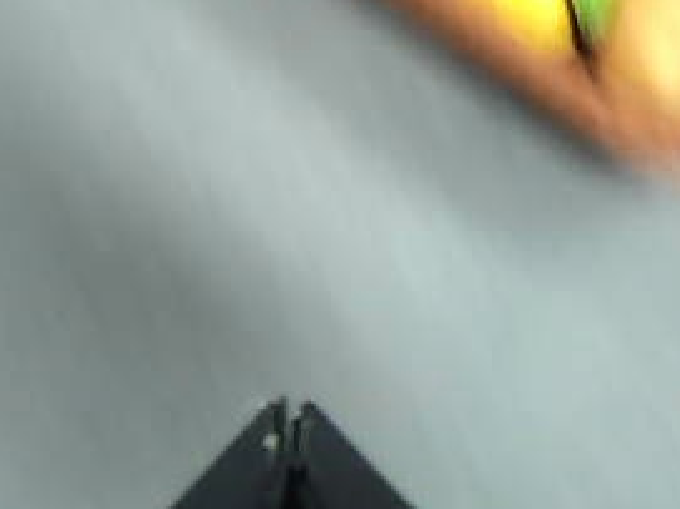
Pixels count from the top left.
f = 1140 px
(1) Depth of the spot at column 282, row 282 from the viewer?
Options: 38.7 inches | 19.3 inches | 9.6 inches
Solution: 19.3 inches
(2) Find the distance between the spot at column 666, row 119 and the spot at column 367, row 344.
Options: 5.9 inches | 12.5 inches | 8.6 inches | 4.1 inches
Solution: 5.9 inches
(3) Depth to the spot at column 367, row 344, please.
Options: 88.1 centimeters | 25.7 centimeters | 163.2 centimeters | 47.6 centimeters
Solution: 47.6 centimeters
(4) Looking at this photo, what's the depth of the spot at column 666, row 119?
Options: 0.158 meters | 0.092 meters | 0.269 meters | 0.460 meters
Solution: 0.460 meters
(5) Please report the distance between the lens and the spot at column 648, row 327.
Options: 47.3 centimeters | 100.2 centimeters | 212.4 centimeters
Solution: 47.3 centimeters
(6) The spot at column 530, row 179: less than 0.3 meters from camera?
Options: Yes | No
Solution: No
